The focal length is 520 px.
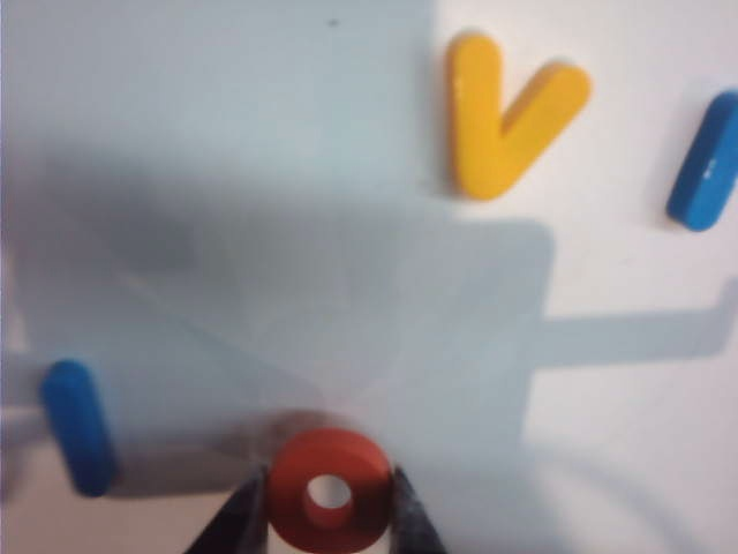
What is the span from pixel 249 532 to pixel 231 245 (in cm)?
4.6

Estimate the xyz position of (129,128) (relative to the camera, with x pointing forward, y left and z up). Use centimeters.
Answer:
(8.2, 3.8, 2.3)

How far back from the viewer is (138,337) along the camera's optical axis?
0.326 ft

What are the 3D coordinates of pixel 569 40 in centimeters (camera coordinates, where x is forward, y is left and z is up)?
(8.2, -3.0, 3.6)

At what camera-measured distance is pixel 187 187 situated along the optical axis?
0.285ft

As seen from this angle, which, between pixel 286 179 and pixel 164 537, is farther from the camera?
pixel 164 537

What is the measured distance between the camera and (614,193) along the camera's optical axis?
0.095 meters

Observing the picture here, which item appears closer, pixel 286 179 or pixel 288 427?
pixel 286 179

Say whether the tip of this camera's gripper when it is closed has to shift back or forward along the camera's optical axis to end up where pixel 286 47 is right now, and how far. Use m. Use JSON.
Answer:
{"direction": "back", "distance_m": 0.017}

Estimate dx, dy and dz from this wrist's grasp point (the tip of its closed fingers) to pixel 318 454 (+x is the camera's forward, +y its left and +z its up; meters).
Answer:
(0.000, 0.001, 0.005)

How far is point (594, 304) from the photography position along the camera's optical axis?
0.106 m

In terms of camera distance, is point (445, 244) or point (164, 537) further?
point (164, 537)

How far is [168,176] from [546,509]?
0.119 meters

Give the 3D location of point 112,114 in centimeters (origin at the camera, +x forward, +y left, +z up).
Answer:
(8.1, 4.0, 2.5)

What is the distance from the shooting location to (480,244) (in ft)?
0.319

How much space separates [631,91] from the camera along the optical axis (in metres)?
0.087

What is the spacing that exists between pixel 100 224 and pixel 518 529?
0.122 metres

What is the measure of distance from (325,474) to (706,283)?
0.084 meters

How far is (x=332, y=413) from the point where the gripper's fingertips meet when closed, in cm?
1.9

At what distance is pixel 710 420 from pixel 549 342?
0.167 feet

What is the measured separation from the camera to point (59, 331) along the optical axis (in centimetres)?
9.7

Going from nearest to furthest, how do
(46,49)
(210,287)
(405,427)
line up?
(46,49) < (210,287) < (405,427)

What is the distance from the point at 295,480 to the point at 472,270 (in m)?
0.051

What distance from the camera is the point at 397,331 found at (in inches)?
4.12

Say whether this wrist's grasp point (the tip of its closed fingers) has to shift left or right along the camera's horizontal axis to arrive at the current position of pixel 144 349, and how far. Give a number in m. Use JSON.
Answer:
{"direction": "left", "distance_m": 0.035}

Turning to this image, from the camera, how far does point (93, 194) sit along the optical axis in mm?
86

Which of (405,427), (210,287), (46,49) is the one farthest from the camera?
(405,427)
